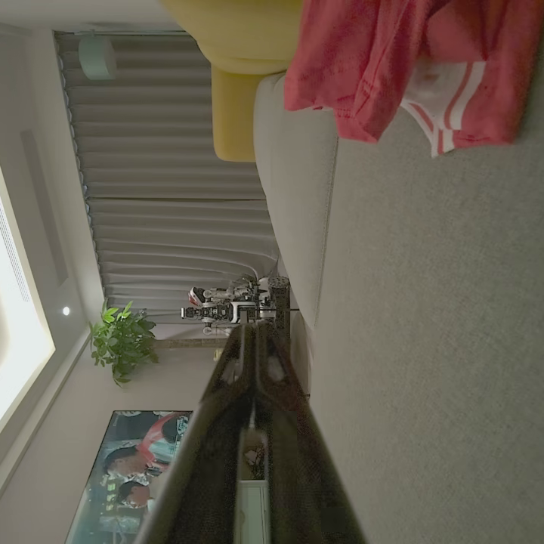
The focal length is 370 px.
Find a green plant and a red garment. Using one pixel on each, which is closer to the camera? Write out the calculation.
Green plant: pixel (122, 335), depth ~ 392.2 cm
Red garment: pixel (367, 38), depth ~ 18.3 cm
Comparison: 18.3 < 392.2
Closer to the camera: red garment
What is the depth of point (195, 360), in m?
4.135
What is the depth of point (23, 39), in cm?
327.9
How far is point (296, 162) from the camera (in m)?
0.815
